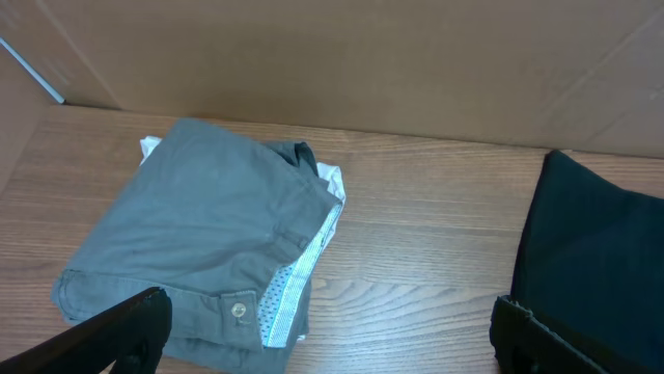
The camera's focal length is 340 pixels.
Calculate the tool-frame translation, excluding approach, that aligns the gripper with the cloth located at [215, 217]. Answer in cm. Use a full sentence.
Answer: The alignment correction needed for the cloth located at [215, 217] in the end effector's frame is 14.2 cm left and 13.9 cm down.
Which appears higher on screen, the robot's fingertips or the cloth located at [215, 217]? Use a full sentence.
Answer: In the picture, the cloth located at [215, 217] appears higher than the robot's fingertips.
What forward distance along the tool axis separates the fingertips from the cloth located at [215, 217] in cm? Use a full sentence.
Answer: The approach depth from the fingertips to the cloth located at [215, 217] is about 27.7 cm.
